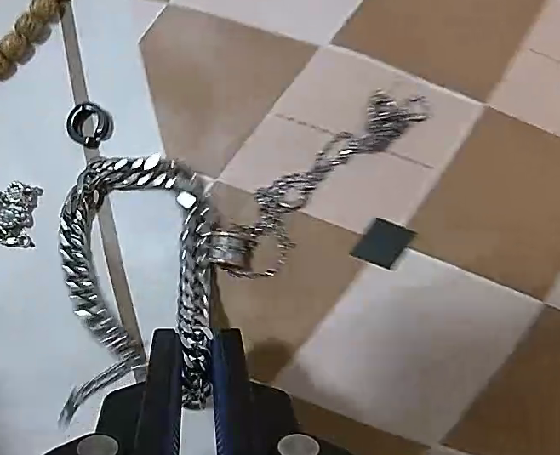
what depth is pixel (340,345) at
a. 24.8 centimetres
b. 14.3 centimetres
b
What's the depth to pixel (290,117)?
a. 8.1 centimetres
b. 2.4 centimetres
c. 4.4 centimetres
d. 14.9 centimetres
d
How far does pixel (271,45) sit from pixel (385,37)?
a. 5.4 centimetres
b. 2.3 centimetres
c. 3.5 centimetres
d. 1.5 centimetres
c
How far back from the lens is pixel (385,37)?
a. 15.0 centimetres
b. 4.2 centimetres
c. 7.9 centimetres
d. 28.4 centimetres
a
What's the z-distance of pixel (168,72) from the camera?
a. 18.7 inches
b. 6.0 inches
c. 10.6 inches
b
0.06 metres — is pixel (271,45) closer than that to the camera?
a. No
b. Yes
a
